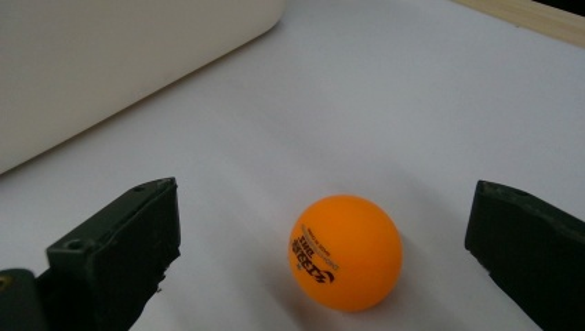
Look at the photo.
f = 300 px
Does the orange ping-pong ball at 345,251 have a width larger than 7 cm?
Answer: nope
the depth at the orange ping-pong ball at 345,251?
Answer: around 9 cm
